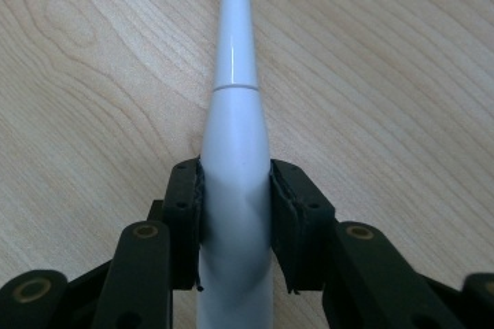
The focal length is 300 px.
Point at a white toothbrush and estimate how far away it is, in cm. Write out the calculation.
Position in the image: (233, 199)
Edge pixels: (202, 164), (269, 164)
Size in the image = 269 - 202 = 67 px
Physical size ≈ 2.0 cm
Depth = focal length × physical size / size in the image = 300 × 2.0 / 67 = 9.0 cm
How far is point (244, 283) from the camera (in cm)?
8.5
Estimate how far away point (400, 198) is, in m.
0.113
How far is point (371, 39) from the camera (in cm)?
11.5
